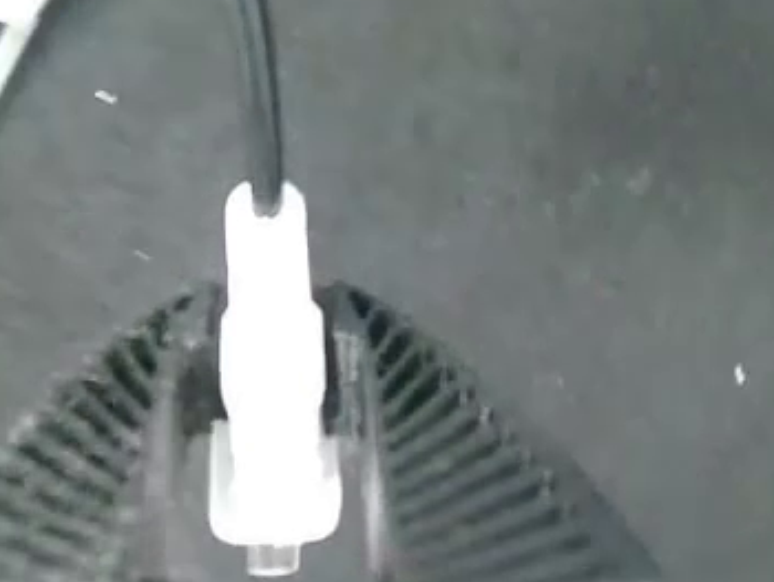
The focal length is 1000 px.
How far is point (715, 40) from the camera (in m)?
0.194
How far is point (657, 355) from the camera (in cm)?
21.0
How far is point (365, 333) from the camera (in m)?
0.119
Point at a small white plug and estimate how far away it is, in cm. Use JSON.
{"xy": [277, 483], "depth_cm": 12.2}
